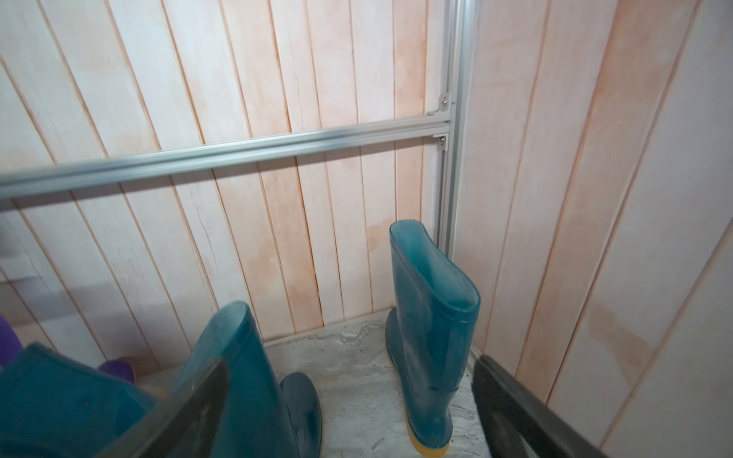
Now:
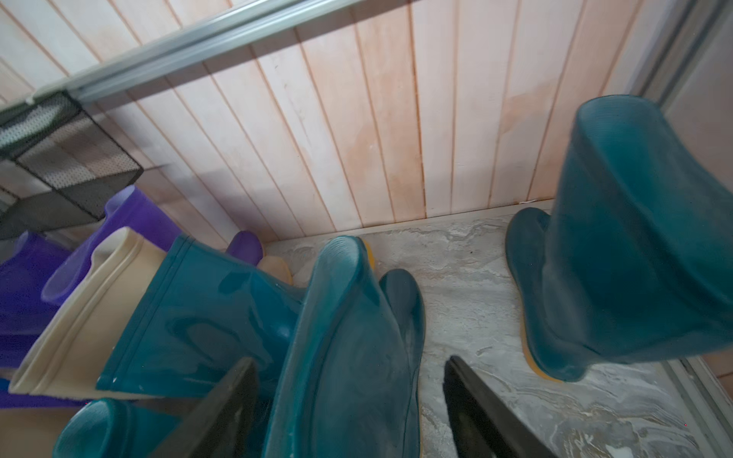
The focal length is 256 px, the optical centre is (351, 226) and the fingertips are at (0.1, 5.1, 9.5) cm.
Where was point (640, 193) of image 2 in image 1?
[424, 274]
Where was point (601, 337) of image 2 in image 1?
[433, 374]
